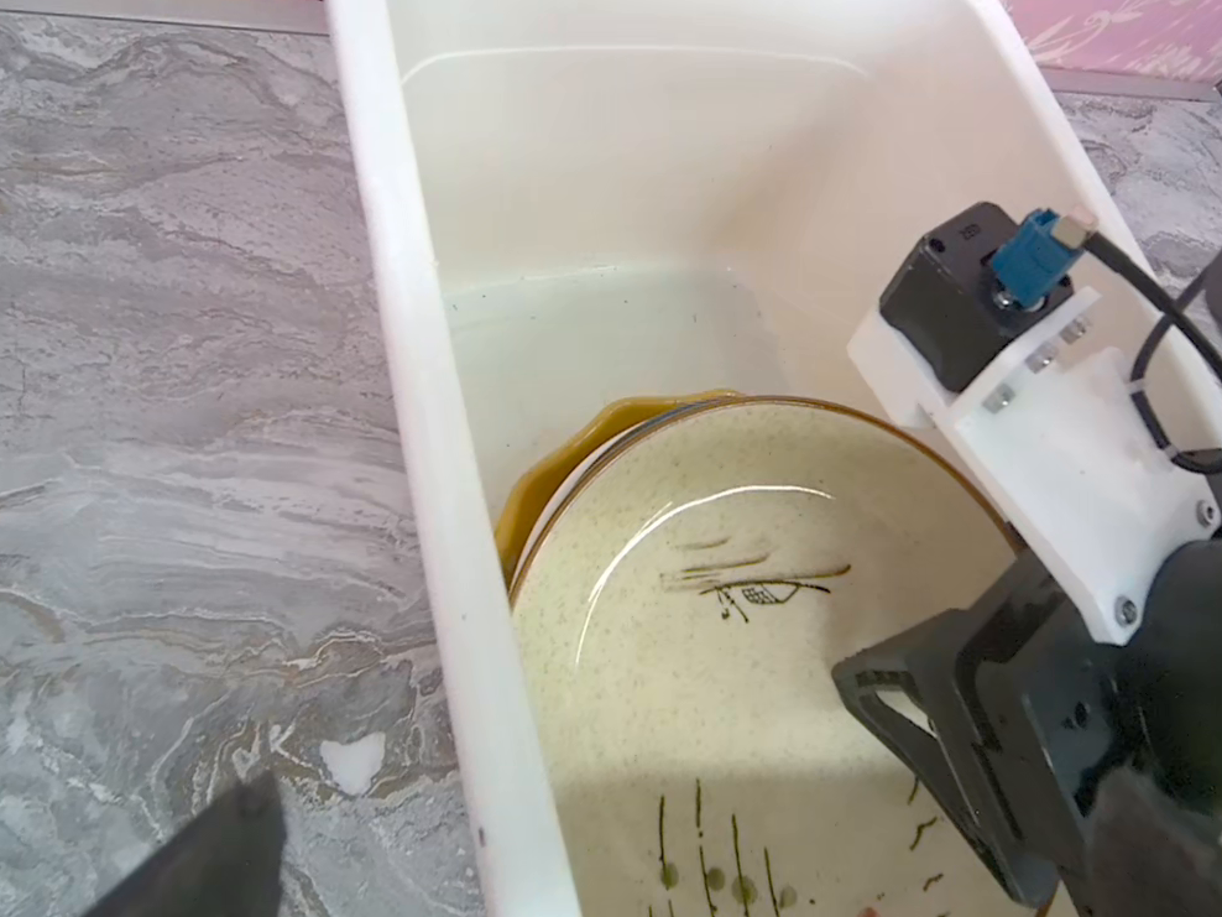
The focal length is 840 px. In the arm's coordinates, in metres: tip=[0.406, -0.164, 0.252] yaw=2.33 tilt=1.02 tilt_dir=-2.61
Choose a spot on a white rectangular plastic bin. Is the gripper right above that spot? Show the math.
White rectangular plastic bin: pixel (601, 157)
Where the gripper would land: (555, 839)
Error right in the picture: about 0.025 m
Error up in the picture: about 0.230 m
Picture right, in the arm's axes = (cos(yaw), sin(yaw)) = (cos(2.33), sin(2.33)) = (-0.688, 0.725)
Picture up, in the arm's axes = (-sin(yaw), cos(yaw)) = (-0.725, -0.688)
Move = error right * picture right + error up * picture up = 0.025 * (-0.688, 0.725) + 0.230 * (-0.725, -0.688) = (-0.184, -0.140) m
New position = tip + move = (0.406, -0.164) + (-0.184, -0.140) = (0.222, -0.304) m
Length of the move = sqrt((-0.184)^2 + (-0.140)^2) = 0.231 m
Lined up (within 0.02 m)? 0.231 >= 0.02, so no
